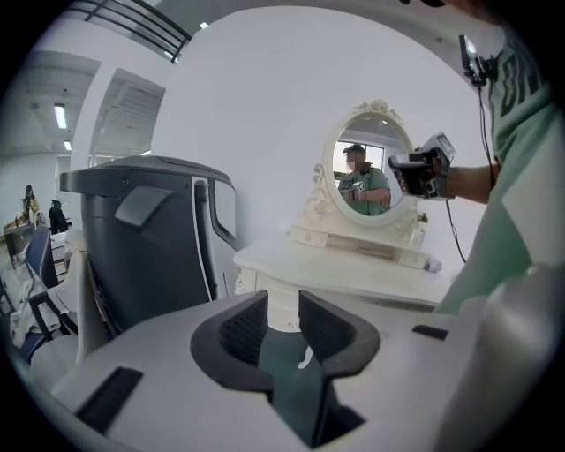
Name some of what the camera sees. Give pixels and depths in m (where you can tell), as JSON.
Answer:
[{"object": "mirror", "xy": [372, 171]}, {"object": "dressing table", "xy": [354, 270], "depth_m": 0.444}, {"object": "grey machine", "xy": [140, 239]}]

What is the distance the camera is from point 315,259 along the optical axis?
0.51 m

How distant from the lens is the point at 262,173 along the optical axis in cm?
78.5

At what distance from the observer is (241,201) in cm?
86.8

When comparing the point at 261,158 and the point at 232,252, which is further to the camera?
the point at 261,158

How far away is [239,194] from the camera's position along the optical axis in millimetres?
863

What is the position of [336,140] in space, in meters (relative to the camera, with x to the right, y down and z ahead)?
(0.288, -0.452, 0.610)

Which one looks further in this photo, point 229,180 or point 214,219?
point 229,180

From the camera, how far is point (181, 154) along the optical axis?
985 millimetres

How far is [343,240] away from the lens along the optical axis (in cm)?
64.3

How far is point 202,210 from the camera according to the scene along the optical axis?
44.4 centimetres

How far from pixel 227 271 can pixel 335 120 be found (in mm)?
982

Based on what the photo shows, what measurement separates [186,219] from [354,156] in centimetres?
83.5

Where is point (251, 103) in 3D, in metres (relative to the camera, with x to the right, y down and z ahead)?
(-0.214, -0.835, 0.709)

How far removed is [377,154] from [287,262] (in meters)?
0.74

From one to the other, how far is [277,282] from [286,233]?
0.41m

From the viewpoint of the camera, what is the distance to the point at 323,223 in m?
0.70

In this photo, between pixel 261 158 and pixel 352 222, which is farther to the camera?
pixel 261 158
